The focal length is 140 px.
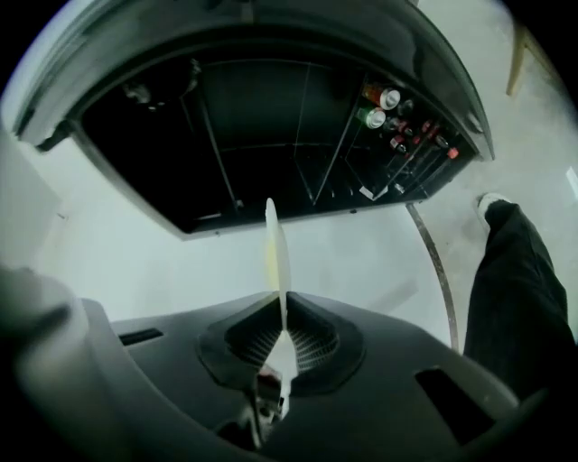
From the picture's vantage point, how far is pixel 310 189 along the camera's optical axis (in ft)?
1.23

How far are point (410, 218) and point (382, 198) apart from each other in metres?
0.29

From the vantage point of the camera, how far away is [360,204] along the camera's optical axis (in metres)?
0.38

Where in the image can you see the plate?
(275, 248)

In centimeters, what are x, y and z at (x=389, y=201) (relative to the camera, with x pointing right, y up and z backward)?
(36.2, 9.1, -41.4)

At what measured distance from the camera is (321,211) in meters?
0.36

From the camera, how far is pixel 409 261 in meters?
0.44

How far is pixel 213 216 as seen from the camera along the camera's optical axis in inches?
12.42

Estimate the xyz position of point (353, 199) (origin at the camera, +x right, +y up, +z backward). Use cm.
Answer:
(19.9, 8.3, -38.4)

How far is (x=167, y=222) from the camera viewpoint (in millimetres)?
235

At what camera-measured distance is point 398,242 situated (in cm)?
45.5

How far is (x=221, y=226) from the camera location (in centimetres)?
31.6
